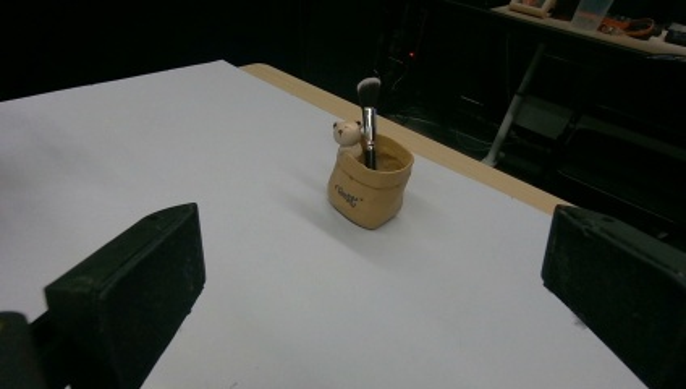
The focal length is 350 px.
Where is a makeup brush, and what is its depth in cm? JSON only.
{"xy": [369, 85], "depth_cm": 37.0}
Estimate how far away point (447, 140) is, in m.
2.00
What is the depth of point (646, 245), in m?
0.07
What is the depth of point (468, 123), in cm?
215.0
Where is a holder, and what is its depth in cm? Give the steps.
Location: (364, 190)
Edges: (355, 222), (384, 136)
Size in the image = sqrt((384 - 355)^2 + (222 - 136)^2) = 91 px
Real size ≈ 9.9 cm
Distance from the camera = focal length * real size / size in the image = 350 * 9.9 / 91 = 38.1 cm
